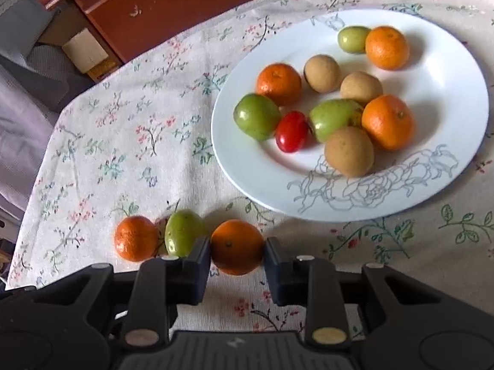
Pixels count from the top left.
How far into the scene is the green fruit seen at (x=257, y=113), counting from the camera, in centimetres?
~21 cm

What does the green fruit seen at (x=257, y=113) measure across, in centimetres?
~3 cm

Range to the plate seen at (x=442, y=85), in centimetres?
~18 cm

